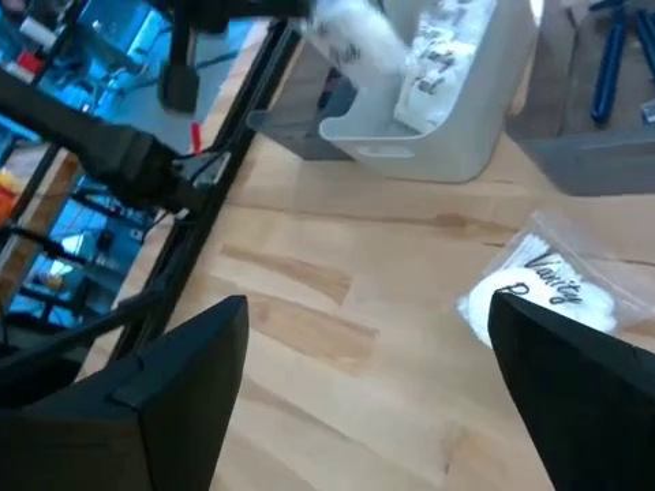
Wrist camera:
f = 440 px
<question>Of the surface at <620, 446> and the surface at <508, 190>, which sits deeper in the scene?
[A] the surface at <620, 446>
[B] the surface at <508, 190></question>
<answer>B</answer>
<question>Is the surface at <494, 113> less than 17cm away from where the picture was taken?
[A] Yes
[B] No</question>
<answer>B</answer>
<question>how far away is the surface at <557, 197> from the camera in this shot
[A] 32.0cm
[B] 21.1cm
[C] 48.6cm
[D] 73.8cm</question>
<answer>A</answer>
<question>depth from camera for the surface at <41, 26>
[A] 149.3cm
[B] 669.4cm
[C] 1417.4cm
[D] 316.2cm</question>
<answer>D</answer>
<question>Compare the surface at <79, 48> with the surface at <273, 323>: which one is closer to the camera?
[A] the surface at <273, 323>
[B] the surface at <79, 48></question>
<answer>A</answer>
